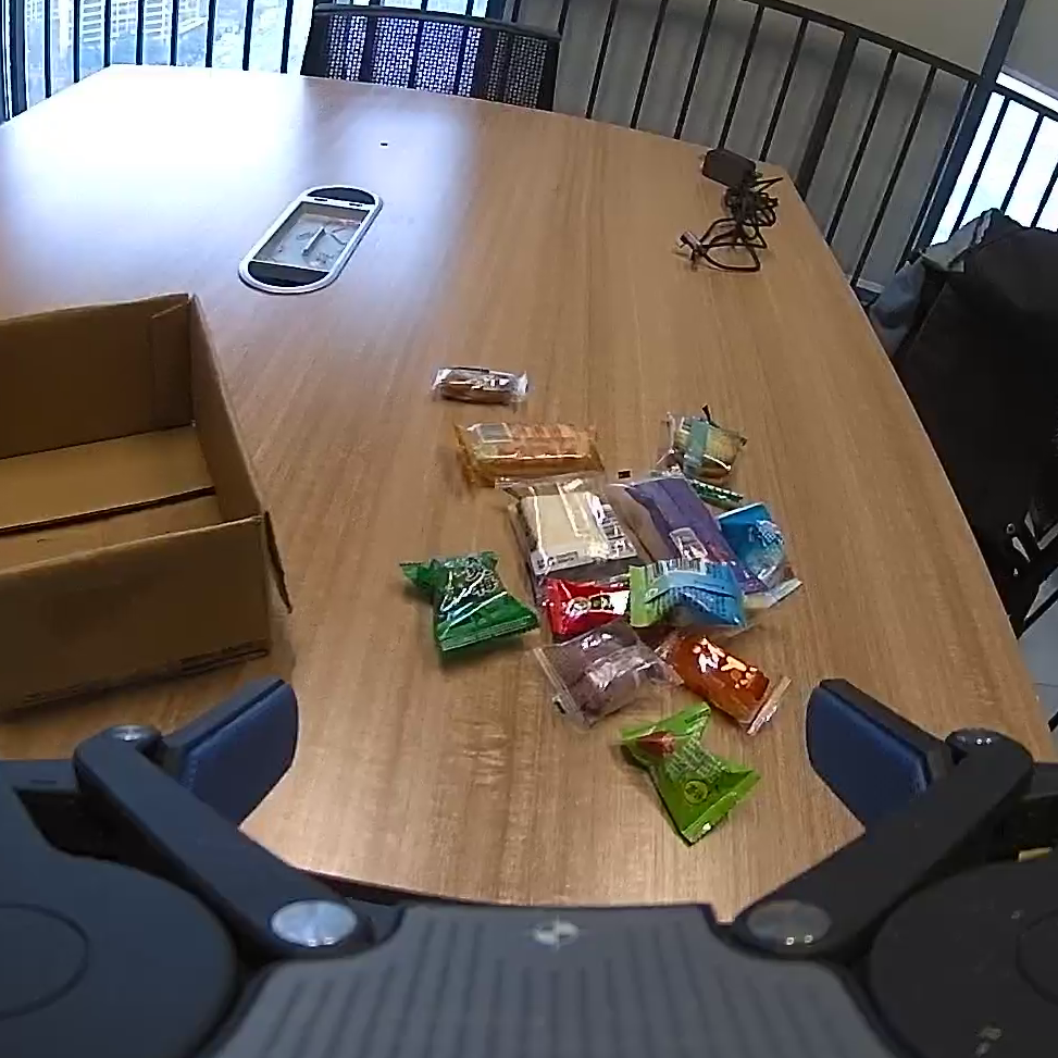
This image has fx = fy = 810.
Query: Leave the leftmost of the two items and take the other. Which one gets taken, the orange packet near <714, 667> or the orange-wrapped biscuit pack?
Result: the orange packet
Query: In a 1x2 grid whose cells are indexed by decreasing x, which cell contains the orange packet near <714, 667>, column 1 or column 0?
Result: column 0
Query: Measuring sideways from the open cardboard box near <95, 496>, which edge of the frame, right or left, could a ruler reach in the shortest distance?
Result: left
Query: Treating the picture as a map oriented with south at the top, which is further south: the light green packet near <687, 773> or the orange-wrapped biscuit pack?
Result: the orange-wrapped biscuit pack
